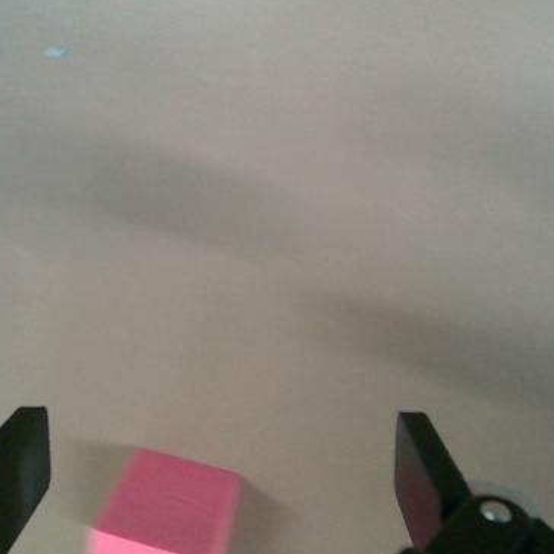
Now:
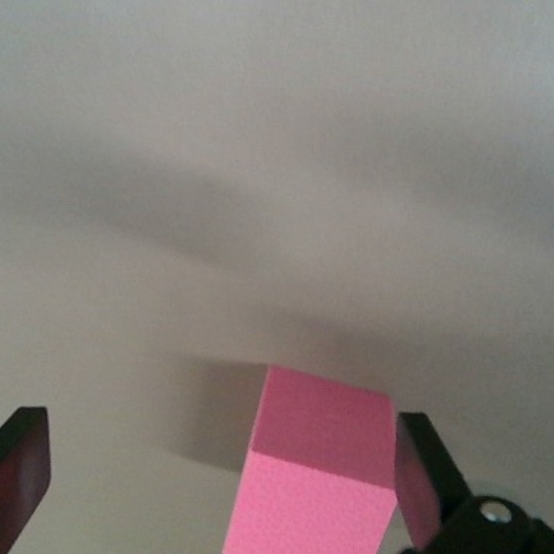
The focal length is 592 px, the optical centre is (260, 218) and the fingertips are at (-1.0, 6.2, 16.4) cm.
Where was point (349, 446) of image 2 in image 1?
[181, 523]
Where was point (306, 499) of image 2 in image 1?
out of view
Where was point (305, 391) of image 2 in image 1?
[161, 472]
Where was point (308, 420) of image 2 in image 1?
[155, 499]
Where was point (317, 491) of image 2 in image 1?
out of view
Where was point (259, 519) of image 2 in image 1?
out of view
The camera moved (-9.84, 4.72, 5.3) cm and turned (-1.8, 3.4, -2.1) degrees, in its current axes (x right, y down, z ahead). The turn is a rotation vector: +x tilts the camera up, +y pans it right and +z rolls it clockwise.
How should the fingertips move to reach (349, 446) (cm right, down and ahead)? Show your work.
Match in image 1: (181, 523)
Lens distortion: small
Corrected for the turn = (181, 523) rotated by (1.8, -3.4, 2.1) degrees = (136, 499)
Parallax in x = 136 − 349 = -213 px
Pixels from centre = 136 − 260 = -124 px
Depth = (focal length × move right − pixels from centre × move ahead) ÷ parallax = (592 × (-9.84) − (-124) × 5.3) ÷ (-213) = (-5825.28 − (-657.2)) ÷ (-213) = -5168.08 ÷ (-213) = 24.3 cm
Right of the camera = (x − centre x) × depth ÷ focal length = (349 − 260) × 24.3 ÷ 592 = 3.7 cm
Down from the camera = (y − centre y) × depth ÷ focal length = (446 − 218) × 24.3 ÷ 592 = 9.4 cm
Offset = (right, down, depth) − fingertips = (3.7, 9.4, 24.3) − (-1.0, 6.2, 16.4) = (4.7, 3.2, 7.9) cm
Between the fingers? no
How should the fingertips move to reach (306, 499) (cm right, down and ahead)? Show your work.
Match in image 1: out of view, so can't triangulate
Depth ≈ 23.1 cm
Right of the camera = (x − centre x) × depth ÷ focal length = (306 − 260) × 23.1 ÷ 592 = 1.8 cm
Down from the camera = (y − centre y) × depth ÷ focal length = (499 − 218) × 23.1 ÷ 592 = 11.0 cm
Offset = (right, down, depth) − fingertips = (1.8, 11.0, 23.1) − (-1.0, 6.2, 16.4) = (2.8, 4.8, 6.7) cm
Between the fingers? no
